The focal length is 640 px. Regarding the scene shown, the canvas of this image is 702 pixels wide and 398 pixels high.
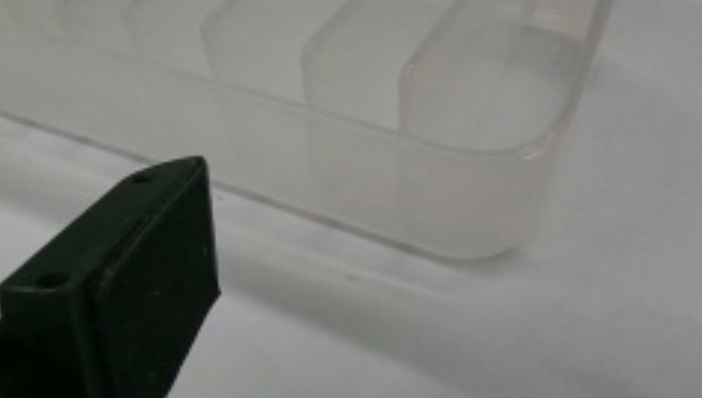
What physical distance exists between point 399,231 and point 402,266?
0.53 inches

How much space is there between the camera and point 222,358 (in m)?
0.171

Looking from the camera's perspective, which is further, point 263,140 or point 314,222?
point 314,222

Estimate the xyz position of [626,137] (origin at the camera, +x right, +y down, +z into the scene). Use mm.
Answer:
(93, -21, 209)

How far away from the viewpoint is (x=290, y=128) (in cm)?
15.7

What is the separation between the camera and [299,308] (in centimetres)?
17.8

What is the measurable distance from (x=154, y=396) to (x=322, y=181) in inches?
3.72

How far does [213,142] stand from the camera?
0.599 feet

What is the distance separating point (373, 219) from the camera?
17.6cm

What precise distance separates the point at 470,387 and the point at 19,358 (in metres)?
0.114

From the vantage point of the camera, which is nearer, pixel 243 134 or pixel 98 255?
pixel 98 255

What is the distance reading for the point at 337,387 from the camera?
162 mm

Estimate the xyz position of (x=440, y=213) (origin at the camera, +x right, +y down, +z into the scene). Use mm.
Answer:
(23, 4, 159)

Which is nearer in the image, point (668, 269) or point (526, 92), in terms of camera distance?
point (668, 269)

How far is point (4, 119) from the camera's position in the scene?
0.242 m

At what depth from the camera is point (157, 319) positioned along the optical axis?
0.084 metres

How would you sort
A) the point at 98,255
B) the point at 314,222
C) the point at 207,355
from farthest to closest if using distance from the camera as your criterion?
the point at 314,222
the point at 207,355
the point at 98,255

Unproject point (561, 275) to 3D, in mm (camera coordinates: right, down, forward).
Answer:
(59, 21, 176)

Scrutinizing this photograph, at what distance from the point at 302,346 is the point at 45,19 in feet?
0.412

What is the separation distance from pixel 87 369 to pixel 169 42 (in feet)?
0.427

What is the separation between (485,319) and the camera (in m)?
0.170

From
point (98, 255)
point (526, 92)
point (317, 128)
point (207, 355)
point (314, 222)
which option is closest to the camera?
point (98, 255)

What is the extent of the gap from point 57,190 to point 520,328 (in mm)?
153
